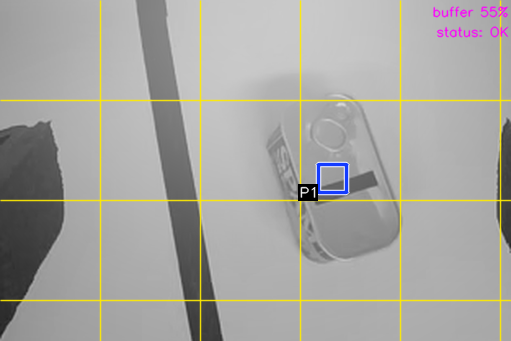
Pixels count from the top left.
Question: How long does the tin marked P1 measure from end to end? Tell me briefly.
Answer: I'd guess 10.1 cm.

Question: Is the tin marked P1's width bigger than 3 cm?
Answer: Yes.

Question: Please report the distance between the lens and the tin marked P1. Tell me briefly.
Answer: Approximately 38.7 cm.

